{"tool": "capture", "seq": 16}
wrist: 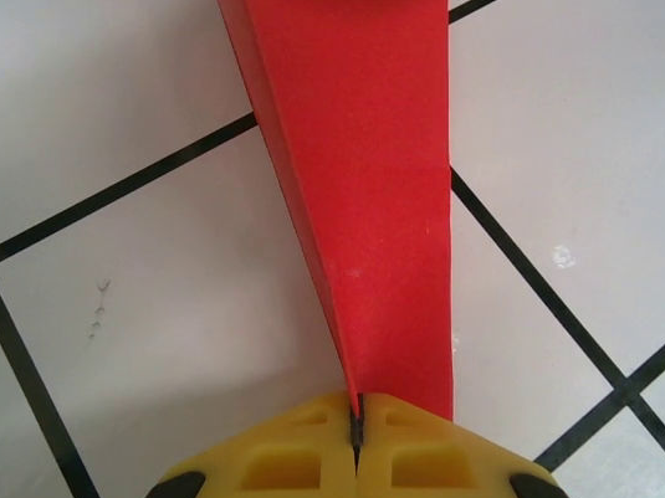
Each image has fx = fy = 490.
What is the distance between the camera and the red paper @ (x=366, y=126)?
11.3 cm.
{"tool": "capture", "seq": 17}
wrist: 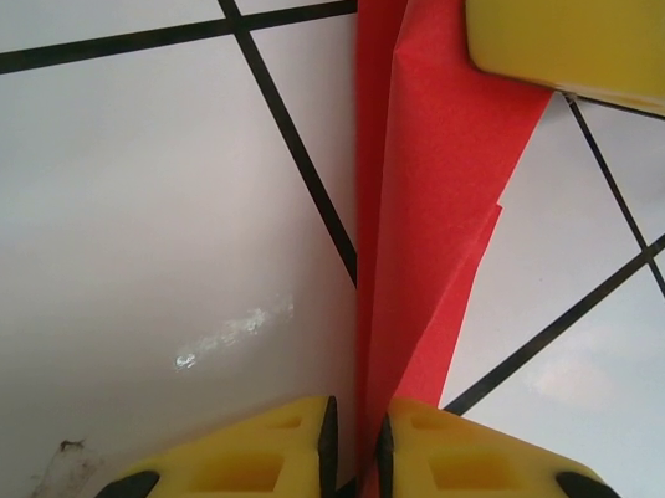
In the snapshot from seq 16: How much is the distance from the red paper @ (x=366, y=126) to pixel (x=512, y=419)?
The distance is about 7.1 cm.
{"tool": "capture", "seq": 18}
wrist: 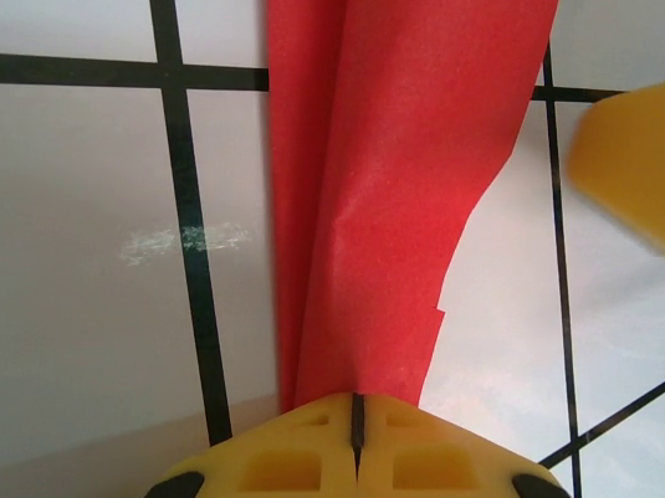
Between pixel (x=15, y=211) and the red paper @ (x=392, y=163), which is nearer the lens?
It looks like pixel (x=15, y=211) is nearer.
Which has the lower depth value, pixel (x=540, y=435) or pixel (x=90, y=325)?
It's pixel (x=90, y=325).
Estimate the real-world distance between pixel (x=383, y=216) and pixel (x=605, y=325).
Around 9.8 cm.
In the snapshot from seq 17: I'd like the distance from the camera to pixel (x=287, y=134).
10.9 cm or so.
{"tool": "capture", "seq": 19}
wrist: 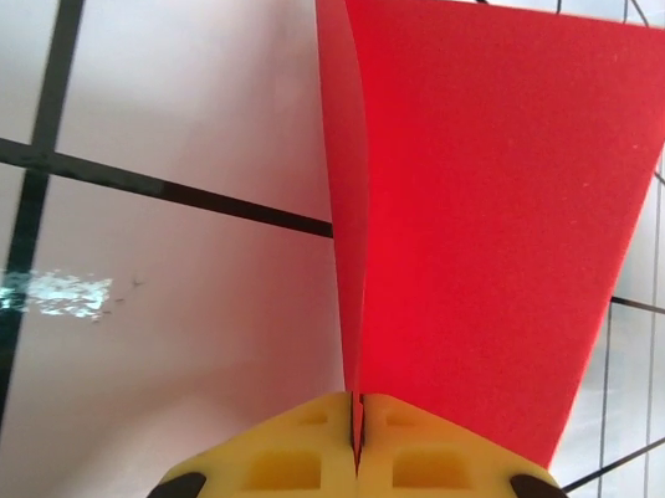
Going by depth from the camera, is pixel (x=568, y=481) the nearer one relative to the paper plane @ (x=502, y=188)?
Nope
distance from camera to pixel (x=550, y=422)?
Somewhere near 11.1 cm.
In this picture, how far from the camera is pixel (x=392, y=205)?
I'd say 11.0 cm.
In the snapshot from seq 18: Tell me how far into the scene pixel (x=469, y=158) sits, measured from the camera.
Its depth is about 10.4 cm.
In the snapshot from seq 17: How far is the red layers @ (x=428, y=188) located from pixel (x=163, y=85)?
Best guess: 5.7 cm.
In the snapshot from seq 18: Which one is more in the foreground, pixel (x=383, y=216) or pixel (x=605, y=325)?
That's pixel (x=383, y=216).
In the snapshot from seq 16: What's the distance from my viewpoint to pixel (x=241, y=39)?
I'd say 12.1 cm.
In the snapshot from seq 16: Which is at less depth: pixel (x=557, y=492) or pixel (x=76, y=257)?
It's pixel (x=557, y=492).
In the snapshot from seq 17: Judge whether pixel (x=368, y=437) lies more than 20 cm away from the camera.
Nope
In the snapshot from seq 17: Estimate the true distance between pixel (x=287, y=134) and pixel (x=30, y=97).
~4.9 cm
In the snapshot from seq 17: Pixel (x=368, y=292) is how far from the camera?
I'd estimate 10.8 cm.
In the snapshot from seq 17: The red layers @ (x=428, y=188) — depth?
The red layers @ (x=428, y=188) sits about 8.9 cm away.
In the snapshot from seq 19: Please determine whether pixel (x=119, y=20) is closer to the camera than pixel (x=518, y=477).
Nope
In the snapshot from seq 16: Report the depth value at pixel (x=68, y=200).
Maybe 11.1 cm.
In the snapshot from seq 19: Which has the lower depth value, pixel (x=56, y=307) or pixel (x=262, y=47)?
Pixel (x=56, y=307).
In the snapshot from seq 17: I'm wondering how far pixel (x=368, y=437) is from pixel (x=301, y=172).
I'd say 5.6 cm.
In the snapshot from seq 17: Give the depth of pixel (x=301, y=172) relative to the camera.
That's 10.9 cm.
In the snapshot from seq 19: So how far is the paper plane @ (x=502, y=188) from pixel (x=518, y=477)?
The distance is about 5.9 cm.
